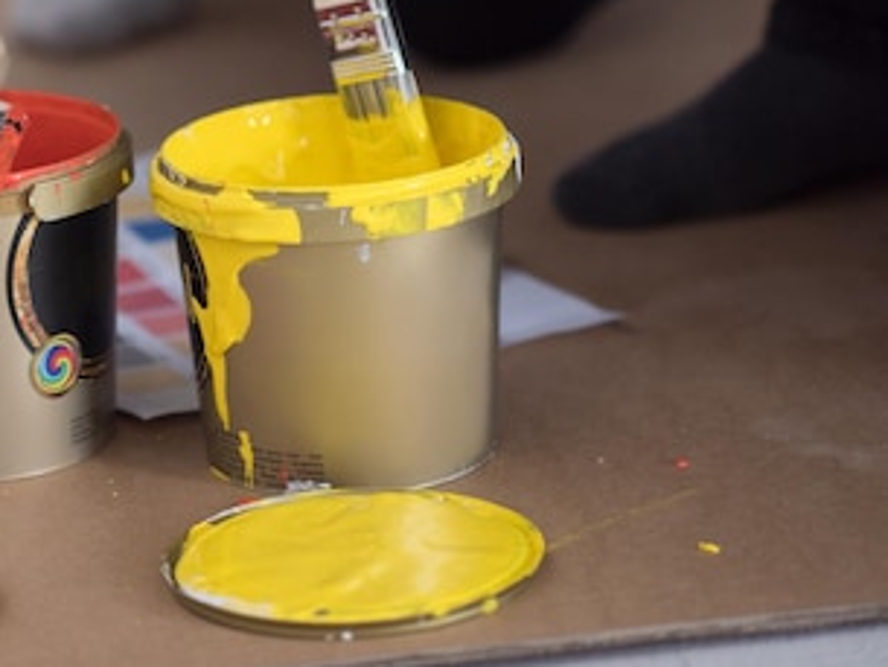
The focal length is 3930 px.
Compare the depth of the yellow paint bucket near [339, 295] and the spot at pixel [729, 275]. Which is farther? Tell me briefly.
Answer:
The spot at pixel [729, 275] is further away.
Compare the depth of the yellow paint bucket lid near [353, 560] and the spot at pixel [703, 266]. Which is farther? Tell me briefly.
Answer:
The spot at pixel [703, 266] is further away.
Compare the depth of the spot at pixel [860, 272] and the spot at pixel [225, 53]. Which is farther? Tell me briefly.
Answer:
The spot at pixel [225, 53] is further away.
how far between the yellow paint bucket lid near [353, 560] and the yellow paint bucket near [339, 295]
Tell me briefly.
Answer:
The distance is about 12 centimetres.
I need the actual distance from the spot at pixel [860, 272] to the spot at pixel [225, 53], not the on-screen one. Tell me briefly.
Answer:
My estimate is 58 centimetres.
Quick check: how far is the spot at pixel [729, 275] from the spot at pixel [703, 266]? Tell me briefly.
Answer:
Straight line: 2 centimetres.
